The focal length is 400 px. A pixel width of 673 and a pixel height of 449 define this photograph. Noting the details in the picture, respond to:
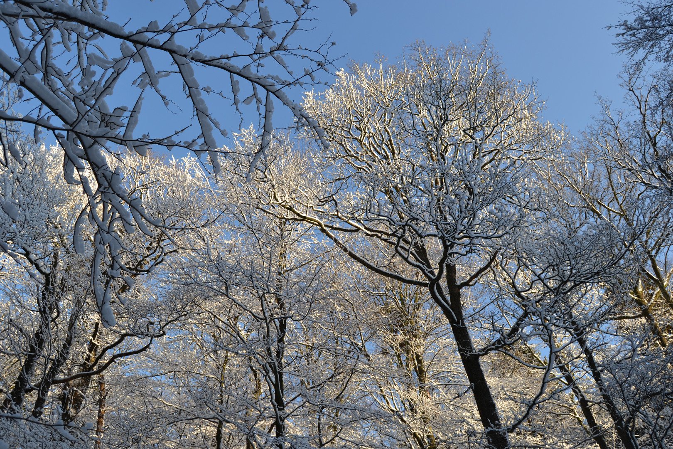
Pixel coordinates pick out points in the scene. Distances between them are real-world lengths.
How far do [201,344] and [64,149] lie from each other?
8.14 metres

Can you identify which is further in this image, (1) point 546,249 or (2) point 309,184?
(2) point 309,184

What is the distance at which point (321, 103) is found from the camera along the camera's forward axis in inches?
353

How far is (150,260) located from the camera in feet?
29.7

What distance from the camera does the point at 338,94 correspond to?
8.82 metres

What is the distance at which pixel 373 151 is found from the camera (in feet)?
28.0

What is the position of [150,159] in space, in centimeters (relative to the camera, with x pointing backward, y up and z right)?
(-1226, 200, -574)

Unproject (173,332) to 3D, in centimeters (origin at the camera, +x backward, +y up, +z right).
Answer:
(-966, -263, -396)

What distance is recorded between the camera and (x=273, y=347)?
6.22m

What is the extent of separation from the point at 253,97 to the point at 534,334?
4332 millimetres

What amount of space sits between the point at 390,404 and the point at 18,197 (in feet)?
27.9

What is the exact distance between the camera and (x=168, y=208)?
1004 centimetres

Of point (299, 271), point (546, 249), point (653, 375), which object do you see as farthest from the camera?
point (299, 271)

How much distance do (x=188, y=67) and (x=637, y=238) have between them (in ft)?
20.3

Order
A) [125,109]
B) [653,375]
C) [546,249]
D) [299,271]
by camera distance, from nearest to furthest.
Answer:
[125,109]
[653,375]
[546,249]
[299,271]

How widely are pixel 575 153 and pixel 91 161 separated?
36.3 feet

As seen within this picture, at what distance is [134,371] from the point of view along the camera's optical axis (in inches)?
381

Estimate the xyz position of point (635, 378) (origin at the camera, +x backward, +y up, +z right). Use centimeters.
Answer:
(-520, -201, 391)

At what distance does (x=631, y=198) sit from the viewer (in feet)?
23.7

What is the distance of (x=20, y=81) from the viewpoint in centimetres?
152

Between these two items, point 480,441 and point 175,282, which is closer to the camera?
point 480,441

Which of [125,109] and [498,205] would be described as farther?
[498,205]

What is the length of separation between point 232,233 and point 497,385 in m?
7.13
